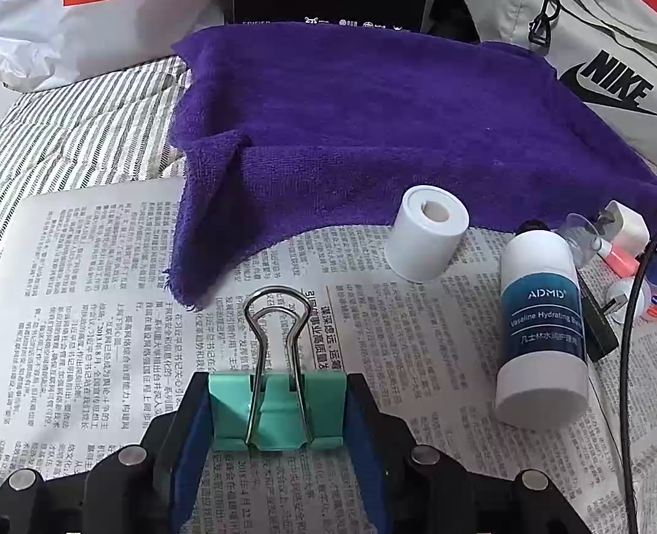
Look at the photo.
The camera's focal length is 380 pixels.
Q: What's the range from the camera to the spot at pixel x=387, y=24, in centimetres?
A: 35.7 centimetres
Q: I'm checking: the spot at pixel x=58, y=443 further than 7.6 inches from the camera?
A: No
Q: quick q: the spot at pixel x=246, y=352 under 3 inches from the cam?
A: No
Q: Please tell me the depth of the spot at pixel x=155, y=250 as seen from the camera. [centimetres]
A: 15.2 centimetres
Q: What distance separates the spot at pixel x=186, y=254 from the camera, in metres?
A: 0.121 metres
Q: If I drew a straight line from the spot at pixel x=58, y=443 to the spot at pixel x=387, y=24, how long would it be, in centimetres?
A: 45.3 centimetres
